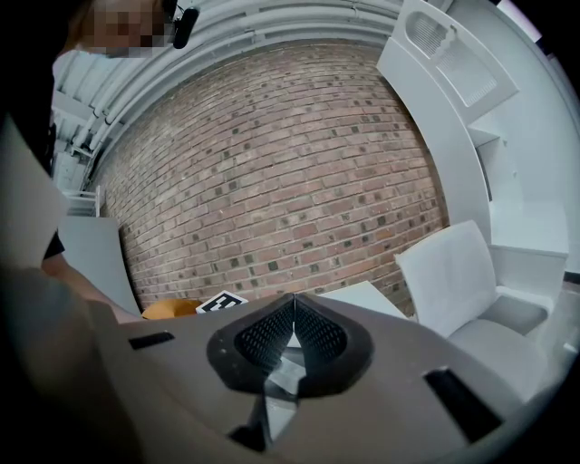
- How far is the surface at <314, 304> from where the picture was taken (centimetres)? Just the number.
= 8.8
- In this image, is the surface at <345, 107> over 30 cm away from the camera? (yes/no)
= Yes
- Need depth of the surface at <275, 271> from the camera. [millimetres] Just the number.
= 607
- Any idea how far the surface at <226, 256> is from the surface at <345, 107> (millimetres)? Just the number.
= 994
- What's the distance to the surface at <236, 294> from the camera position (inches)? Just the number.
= 24.5
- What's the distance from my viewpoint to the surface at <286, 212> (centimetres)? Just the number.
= 59.6
